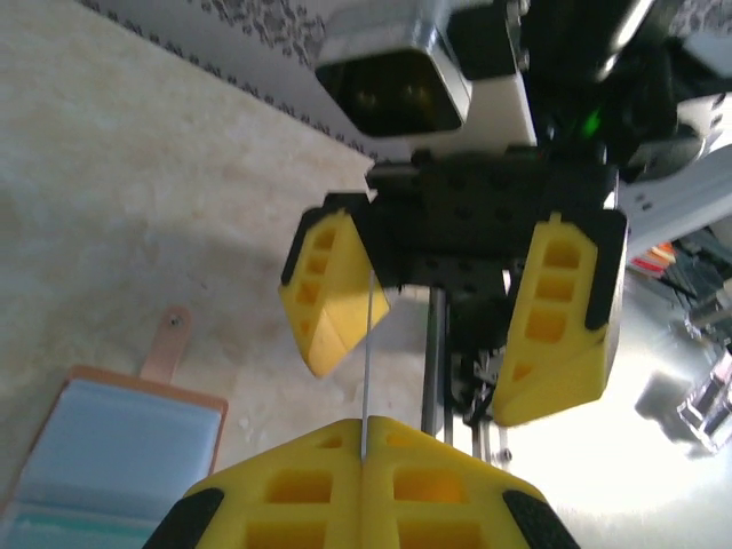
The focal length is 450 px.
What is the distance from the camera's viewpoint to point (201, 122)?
0.512 m

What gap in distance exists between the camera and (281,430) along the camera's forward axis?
0.330 metres

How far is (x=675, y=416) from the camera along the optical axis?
573 mm

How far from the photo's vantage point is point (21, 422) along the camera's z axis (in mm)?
262

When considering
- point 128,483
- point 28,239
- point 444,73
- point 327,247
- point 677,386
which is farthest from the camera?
point 677,386

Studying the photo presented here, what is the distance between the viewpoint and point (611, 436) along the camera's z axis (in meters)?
0.496

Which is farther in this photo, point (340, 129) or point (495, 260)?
point (340, 129)

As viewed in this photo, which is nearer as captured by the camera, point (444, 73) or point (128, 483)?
point (444, 73)

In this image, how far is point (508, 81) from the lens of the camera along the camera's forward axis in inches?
5.57

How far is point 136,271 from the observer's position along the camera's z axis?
357mm

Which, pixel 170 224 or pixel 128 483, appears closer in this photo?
pixel 128 483

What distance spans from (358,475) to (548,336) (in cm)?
8.7

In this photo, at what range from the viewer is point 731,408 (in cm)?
54.7

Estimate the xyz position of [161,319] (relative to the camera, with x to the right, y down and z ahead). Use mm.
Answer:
(-148, 31, 338)

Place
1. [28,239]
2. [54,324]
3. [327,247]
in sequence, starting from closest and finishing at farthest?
[327,247], [54,324], [28,239]

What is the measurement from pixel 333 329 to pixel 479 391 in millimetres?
296

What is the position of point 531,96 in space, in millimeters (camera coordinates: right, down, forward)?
(82, -86, 211)

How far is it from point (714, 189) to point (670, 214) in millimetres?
39

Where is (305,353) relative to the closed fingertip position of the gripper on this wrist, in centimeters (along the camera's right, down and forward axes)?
(-2.0, -0.6, 7.3)

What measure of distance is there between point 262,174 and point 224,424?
291 millimetres

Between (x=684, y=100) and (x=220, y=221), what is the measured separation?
0.364m

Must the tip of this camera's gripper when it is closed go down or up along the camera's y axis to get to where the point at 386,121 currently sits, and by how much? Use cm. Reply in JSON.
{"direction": "up", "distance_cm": 8.3}

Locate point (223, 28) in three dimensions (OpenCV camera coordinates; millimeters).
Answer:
(-186, -346, 616)

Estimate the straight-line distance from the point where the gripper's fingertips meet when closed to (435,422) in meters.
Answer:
0.323

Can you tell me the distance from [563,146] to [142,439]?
0.280 meters

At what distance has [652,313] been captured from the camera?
73.4 centimetres

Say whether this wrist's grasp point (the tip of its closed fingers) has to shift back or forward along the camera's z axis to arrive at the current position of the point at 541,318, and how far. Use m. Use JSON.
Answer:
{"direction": "forward", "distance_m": 0.038}
